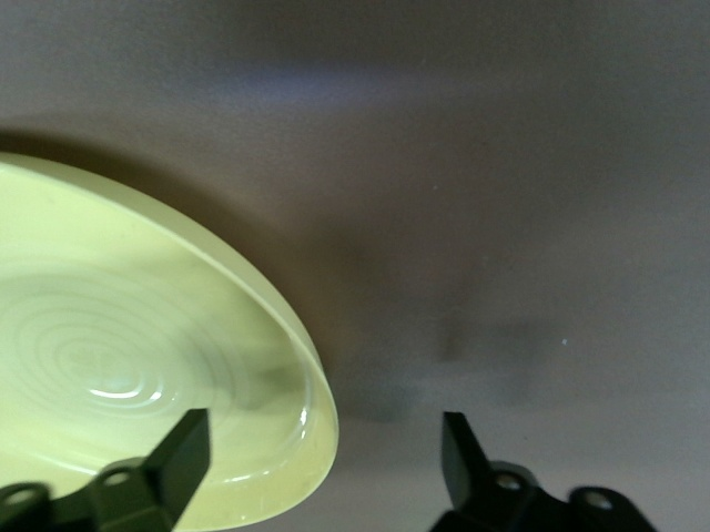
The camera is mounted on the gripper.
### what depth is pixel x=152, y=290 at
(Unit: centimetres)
Looks like 13.7 cm.

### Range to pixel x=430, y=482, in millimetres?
That's 193 mm.

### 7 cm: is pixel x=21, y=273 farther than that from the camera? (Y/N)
Y.

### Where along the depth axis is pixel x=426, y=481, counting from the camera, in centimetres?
The depth is 19.3 cm.

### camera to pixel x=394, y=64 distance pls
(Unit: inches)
Approximately 3.9 in.

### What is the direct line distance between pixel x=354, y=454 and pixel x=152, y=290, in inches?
About 4.3 in apart.

